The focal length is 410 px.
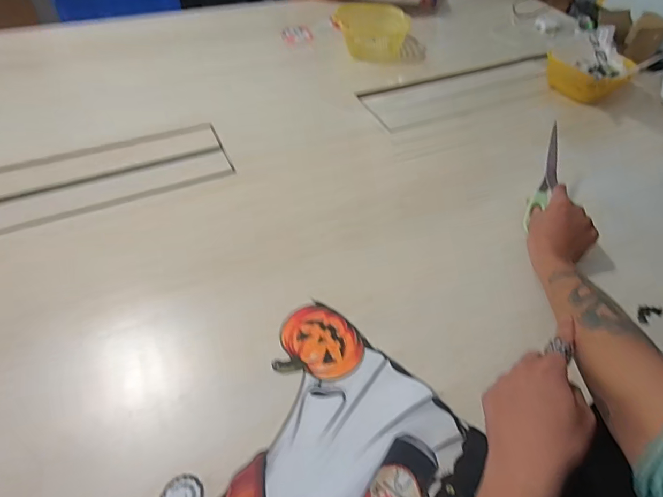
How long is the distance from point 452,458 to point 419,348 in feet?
0.416

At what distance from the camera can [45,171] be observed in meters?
0.657

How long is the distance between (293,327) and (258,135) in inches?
15.81

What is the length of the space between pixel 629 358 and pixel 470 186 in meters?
0.405

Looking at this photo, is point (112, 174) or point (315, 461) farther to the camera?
point (112, 174)

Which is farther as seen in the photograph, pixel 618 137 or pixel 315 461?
pixel 618 137

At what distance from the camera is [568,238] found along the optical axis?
1.762ft

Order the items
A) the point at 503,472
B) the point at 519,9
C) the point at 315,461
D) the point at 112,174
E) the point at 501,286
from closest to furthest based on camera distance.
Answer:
the point at 503,472, the point at 315,461, the point at 501,286, the point at 112,174, the point at 519,9

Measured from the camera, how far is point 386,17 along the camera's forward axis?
0.976 m

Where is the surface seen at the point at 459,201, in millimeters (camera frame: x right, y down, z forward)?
(212, -79, 664)

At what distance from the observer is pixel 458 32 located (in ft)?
3.458

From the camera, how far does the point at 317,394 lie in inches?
17.94

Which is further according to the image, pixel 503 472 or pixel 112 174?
pixel 112 174

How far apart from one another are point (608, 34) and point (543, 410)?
94.1 centimetres

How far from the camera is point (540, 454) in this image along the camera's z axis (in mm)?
311

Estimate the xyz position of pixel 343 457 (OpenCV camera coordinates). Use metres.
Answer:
(0.013, 0.203, 0.417)

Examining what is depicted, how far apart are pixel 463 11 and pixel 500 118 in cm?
53.1

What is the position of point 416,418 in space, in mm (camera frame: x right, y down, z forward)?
(90, 176, 440)

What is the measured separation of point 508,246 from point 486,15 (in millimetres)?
881

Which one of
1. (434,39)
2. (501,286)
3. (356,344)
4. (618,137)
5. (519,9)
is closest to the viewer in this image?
(356,344)

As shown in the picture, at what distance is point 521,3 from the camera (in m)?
1.176

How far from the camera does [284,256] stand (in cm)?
68.9

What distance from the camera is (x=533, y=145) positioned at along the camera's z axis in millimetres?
754
